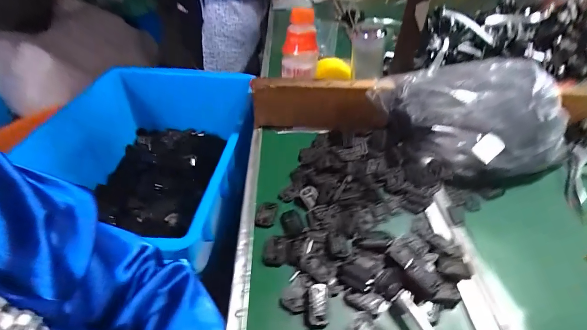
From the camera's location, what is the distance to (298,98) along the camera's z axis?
21.62 inches

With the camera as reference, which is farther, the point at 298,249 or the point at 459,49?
the point at 459,49

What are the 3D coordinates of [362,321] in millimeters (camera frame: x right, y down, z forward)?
(73, 168, 335)

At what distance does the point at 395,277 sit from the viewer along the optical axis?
369 millimetres

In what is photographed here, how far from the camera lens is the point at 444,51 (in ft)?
2.410

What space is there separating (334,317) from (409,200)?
21.3 cm

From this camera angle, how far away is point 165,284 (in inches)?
10.88

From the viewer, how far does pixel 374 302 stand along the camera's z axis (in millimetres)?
350

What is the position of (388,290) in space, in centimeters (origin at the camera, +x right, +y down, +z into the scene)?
(10.8, 14.4, 35.9)

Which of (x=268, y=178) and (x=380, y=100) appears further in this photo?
(x=268, y=178)

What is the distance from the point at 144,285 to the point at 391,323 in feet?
0.817

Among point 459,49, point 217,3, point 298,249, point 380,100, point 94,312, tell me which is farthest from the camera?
point 217,3

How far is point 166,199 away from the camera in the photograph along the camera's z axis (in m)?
0.703

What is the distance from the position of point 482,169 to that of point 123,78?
83.8 centimetres

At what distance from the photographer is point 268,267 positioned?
38.2 centimetres

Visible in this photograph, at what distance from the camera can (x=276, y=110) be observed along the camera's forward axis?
1.954ft

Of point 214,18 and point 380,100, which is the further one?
point 214,18

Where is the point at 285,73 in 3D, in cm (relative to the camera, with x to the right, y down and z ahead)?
(-1.5, -17.0, 58.7)

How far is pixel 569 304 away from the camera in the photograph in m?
0.364

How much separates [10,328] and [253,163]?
38.0 cm

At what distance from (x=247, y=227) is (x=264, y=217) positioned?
2.7cm

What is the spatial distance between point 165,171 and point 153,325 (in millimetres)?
592

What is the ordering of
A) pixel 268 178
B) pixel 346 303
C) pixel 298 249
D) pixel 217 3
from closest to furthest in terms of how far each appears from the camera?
pixel 346 303, pixel 298 249, pixel 268 178, pixel 217 3
